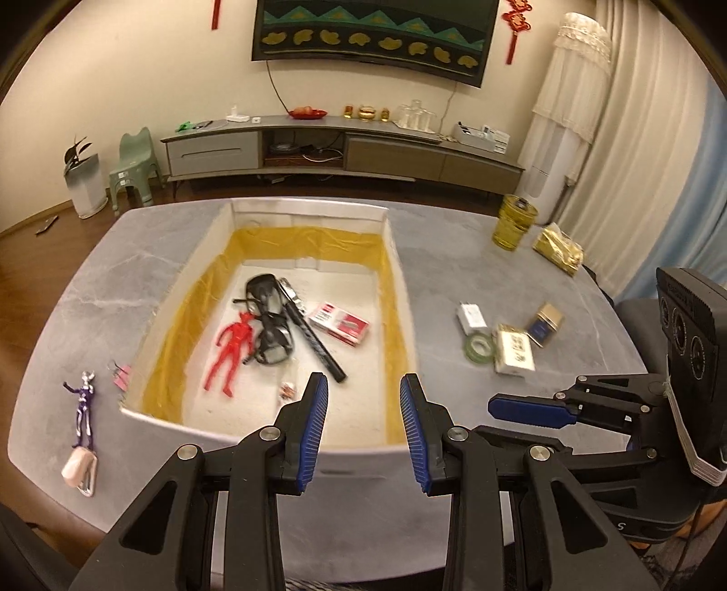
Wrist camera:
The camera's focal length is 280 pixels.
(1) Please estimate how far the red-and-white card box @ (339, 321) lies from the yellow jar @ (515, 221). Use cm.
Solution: roughly 45.0 cm
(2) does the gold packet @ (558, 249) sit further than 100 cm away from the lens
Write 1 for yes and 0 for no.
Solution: 0
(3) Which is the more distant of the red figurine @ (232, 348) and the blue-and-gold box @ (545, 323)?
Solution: the blue-and-gold box
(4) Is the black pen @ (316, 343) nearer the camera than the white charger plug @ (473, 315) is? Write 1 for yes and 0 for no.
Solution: 1
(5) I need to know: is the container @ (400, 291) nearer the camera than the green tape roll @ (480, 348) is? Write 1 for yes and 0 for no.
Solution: 1
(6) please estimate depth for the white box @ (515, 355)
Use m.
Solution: roughly 0.344 m
